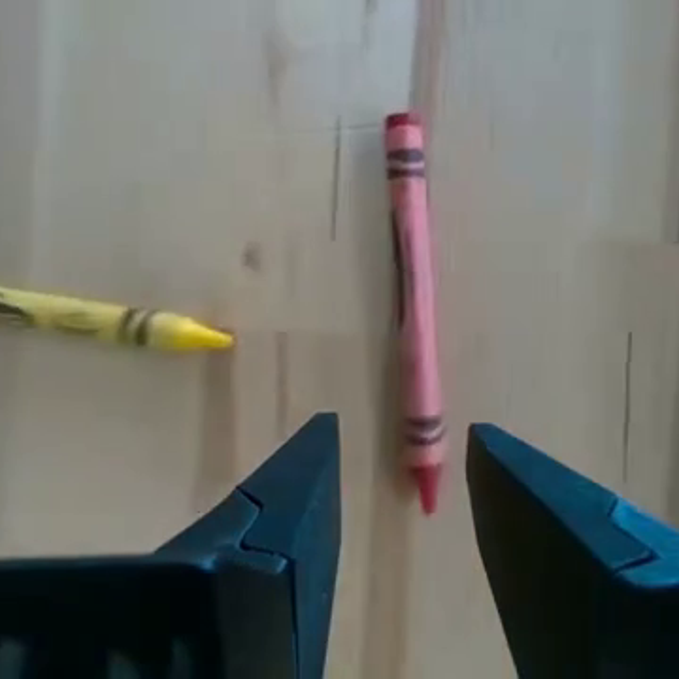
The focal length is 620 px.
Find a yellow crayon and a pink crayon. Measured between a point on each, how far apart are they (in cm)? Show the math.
Yellow crayon: at (117, 323), depth ≈ 14.9 cm
Pink crayon: at (423, 427), depth ≈ 14.9 cm
Difference across the image ≈ 7.8 cm
Depth difference = 14.9 - 14.9 = 0.0 cm
Straight-line distance = √(difference across the image² + depth difference²) = √(7.8² + 0.0²) = 7.8 cm
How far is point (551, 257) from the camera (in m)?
0.152
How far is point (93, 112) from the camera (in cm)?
15.1
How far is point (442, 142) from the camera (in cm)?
15.1
